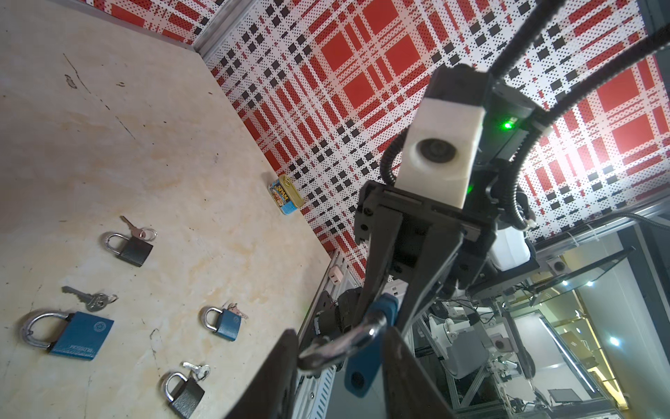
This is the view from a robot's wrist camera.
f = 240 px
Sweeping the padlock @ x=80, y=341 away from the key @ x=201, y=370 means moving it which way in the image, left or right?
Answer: left
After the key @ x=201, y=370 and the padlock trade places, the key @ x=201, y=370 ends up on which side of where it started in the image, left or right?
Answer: left
